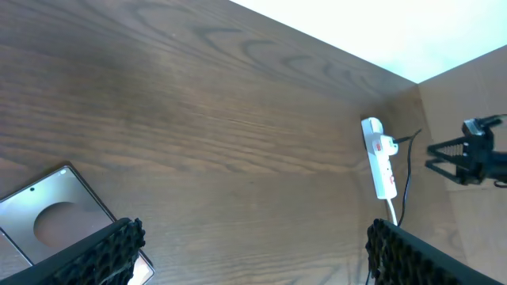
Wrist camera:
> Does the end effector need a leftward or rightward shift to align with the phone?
Left.
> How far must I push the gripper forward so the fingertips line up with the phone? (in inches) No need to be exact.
5 inches.
